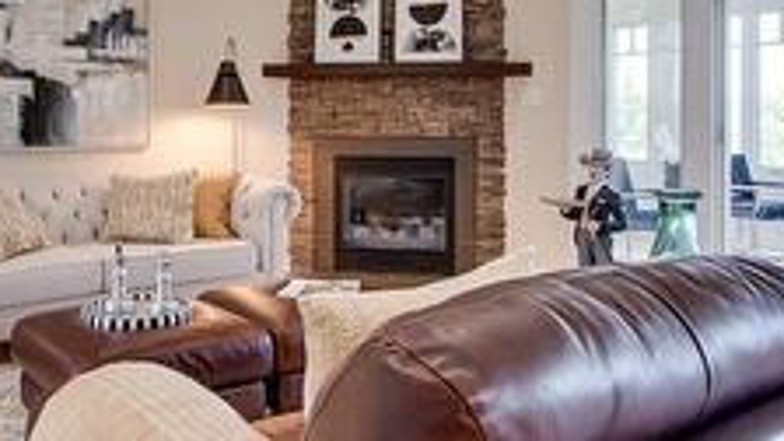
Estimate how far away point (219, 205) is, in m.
4.857
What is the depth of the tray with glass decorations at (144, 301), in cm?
284.4
